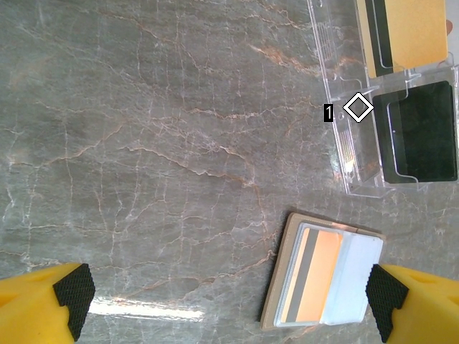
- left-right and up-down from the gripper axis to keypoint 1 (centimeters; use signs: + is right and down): [13, -1]
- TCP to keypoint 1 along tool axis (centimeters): 21
